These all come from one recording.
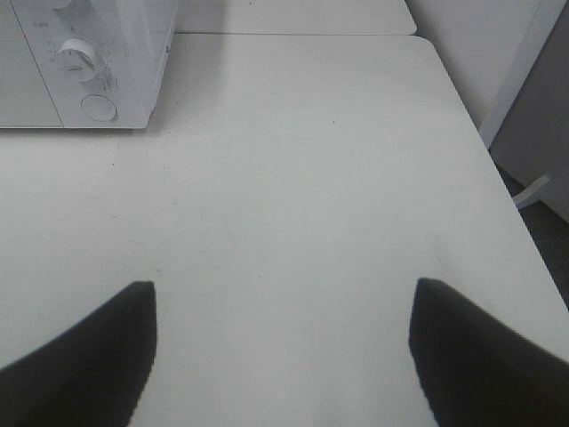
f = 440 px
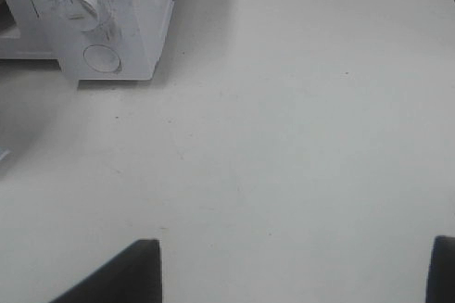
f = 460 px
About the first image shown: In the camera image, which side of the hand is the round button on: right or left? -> left
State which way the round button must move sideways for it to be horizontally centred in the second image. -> right
